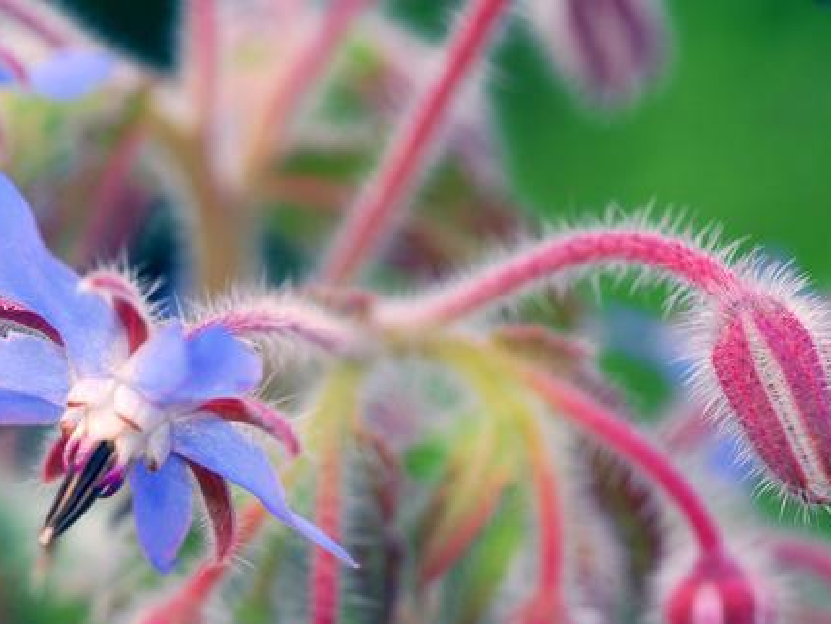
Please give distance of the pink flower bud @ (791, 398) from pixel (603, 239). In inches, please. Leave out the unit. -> 0.7
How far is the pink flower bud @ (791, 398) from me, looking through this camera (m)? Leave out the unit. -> 0.158
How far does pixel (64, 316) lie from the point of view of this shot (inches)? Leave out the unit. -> 6.1
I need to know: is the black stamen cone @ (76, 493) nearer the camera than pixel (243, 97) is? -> yes
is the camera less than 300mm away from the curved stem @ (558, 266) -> yes
